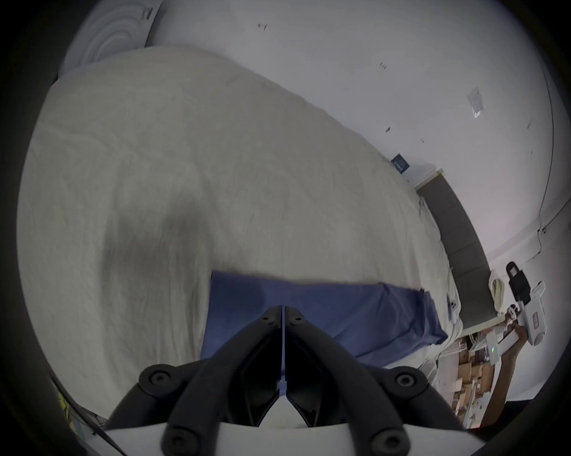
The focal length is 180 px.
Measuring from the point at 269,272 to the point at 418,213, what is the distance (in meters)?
1.034

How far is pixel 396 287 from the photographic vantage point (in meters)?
0.348

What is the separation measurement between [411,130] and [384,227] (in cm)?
100.1

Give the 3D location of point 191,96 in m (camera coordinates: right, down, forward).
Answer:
(-0.202, -0.285, 0.274)

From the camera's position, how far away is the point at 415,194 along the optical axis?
42.05 inches

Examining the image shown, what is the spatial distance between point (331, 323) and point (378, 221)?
0.340 m

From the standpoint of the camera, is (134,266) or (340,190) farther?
(340,190)

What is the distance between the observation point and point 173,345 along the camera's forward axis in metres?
0.114

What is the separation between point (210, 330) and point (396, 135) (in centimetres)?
137.9

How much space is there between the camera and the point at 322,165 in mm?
411

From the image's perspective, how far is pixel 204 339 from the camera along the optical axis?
0.132 meters

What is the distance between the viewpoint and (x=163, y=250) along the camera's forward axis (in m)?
0.149

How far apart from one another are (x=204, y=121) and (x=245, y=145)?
0.302ft

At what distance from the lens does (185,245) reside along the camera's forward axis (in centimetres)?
16.4

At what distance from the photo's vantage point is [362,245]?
345mm

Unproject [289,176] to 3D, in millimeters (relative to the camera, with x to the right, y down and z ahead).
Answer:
(8, -94, 312)

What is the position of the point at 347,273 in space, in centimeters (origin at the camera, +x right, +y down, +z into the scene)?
(10.4, 7.7, 28.0)

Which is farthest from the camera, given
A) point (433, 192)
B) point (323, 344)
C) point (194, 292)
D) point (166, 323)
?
point (433, 192)

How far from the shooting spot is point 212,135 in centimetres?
25.6

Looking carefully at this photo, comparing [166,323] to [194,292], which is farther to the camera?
[194,292]

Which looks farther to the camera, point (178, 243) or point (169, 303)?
point (178, 243)

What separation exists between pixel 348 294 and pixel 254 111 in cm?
44.4

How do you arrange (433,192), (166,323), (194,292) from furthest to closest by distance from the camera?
(433,192)
(194,292)
(166,323)
